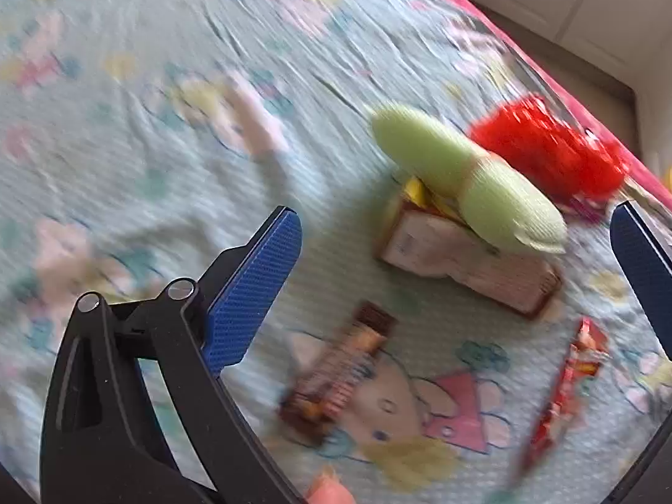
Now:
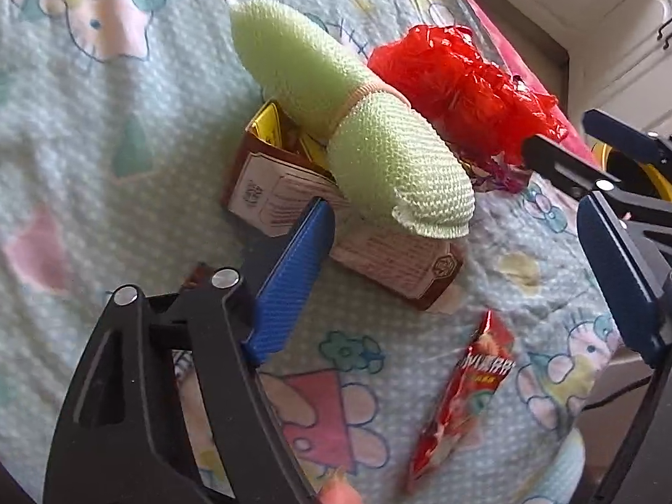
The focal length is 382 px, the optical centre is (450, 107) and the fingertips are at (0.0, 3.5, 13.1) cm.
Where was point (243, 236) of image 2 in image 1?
[394, 278]
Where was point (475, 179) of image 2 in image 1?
[564, 216]
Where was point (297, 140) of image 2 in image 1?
[431, 202]
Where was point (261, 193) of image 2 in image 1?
[416, 244]
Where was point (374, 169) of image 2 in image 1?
[496, 215]
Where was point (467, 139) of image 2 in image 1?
[553, 186]
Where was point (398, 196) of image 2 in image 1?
[516, 233]
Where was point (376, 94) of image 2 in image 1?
[489, 162]
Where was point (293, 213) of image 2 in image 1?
[440, 255]
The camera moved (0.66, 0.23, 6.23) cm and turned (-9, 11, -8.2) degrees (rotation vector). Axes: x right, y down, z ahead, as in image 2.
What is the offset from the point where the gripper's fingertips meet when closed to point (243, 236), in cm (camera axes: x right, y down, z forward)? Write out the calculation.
Same point in image 1: (394, 278)
Lens distortion: too large to triangulate
Estimated depth ≈ 14.0 cm
Right of the camera ≈ -8.9 cm
Down from the camera ≈ 5.6 cm
From the fingertips = (right, down, depth) − fingertips = (-8.9, 5.6, 14.0) − (0.0, 3.5, 13.1) = (-8.9, 2.1, 0.9) cm
Would the fingertips close on that exact spot? no
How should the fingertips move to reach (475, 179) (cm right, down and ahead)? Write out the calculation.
Same point in image 1: (564, 216)
Lens distortion: too large to triangulate
Estimated depth ≈ 20.1 cm
Right of the camera = (x − centre x) × depth / focal length = (475 − 450) × 20.1 / 382 = 1.3 cm
Down from the camera = (y − centre y) × depth / focal length = (179 − 107) × 20.1 / 382 = 3.8 cm
From the fingertips = (right, down, depth) − fingertips = (1.3, 3.8, 20.1) − (0.0, 3.5, 13.1) = (1.3, 0.3, 7.0) cm
Would the fingertips close on that exact spot? no
